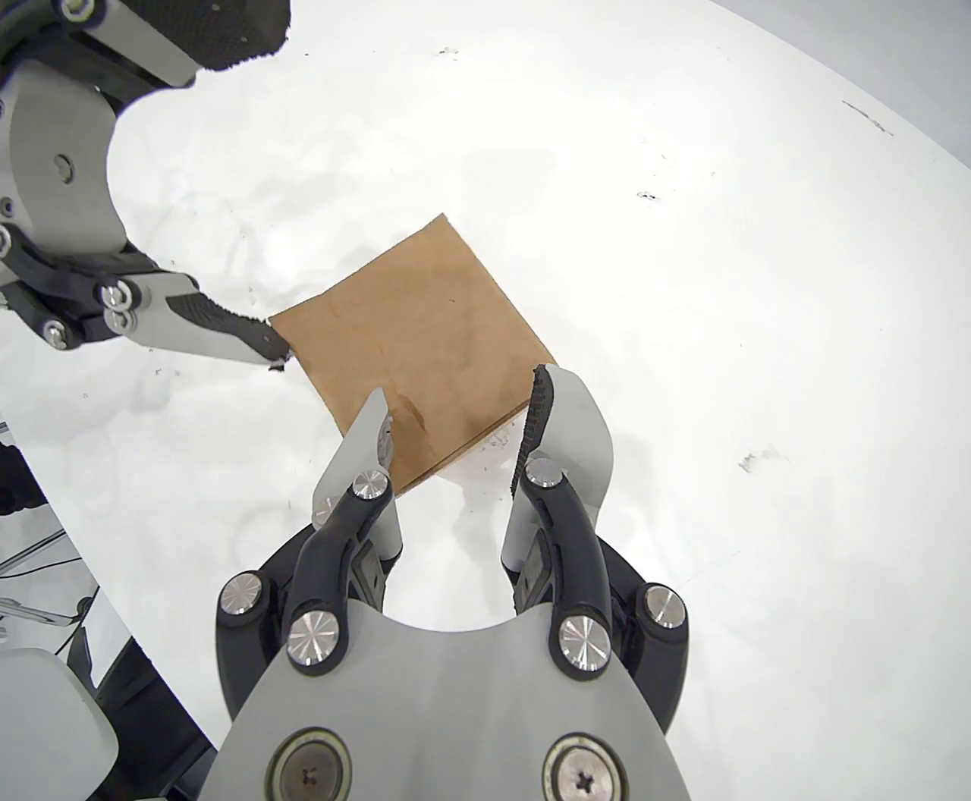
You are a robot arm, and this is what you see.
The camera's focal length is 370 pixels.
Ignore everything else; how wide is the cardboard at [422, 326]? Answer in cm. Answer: Around 7.3 cm, I'd say.
